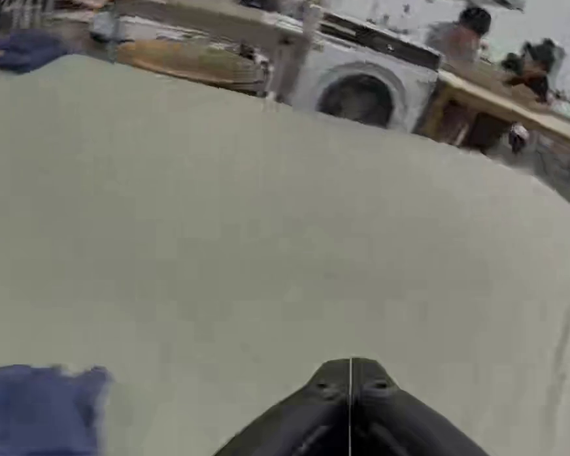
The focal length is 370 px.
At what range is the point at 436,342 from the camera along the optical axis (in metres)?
0.409

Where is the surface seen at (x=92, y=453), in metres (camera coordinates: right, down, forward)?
(-0.147, 0.166, 0.224)

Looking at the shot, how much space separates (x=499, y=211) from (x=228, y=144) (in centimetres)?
65.8

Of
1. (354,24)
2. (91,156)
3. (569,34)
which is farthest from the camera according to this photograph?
(569,34)

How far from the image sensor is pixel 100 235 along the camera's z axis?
408 mm

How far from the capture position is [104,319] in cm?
32.5

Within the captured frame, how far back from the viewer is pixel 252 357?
34.0 centimetres

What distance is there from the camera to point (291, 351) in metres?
0.356

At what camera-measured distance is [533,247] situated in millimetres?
695

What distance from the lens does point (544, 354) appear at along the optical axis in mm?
421

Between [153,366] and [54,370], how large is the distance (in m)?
0.089

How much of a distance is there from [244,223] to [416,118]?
1.347 m

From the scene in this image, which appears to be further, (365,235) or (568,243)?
(568,243)

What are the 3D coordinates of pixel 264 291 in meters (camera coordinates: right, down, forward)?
(-0.024, 0.071, 0.416)

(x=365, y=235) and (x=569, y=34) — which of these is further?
(x=569, y=34)

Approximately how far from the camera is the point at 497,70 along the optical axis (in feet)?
6.071

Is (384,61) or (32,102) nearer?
(32,102)

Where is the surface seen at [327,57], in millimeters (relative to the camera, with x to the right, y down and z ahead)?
(155, -685, 1381)

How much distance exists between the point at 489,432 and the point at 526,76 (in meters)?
2.576

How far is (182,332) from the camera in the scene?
342 mm

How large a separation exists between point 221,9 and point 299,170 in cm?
109.2

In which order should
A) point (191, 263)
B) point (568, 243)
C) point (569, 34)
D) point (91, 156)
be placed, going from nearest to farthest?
point (191, 263)
point (91, 156)
point (568, 243)
point (569, 34)
